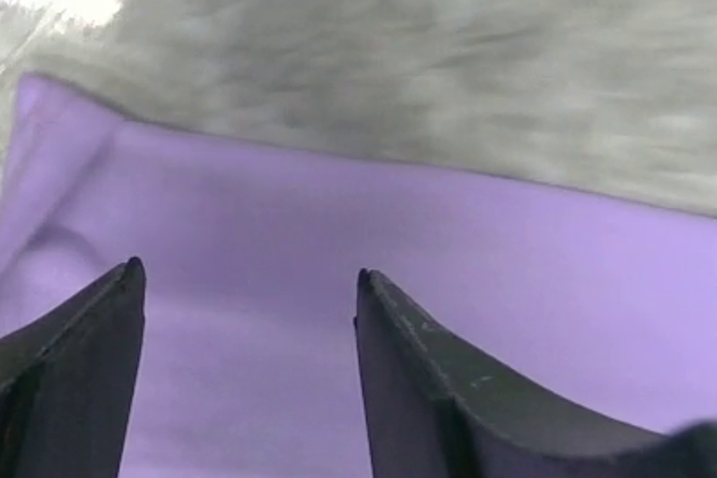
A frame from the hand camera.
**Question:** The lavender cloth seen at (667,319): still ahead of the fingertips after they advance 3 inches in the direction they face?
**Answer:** No

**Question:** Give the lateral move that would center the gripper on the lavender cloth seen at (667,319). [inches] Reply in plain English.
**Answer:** The lateral offset of the lavender cloth seen at (667,319) from the gripper fingertips is 5 inches right.

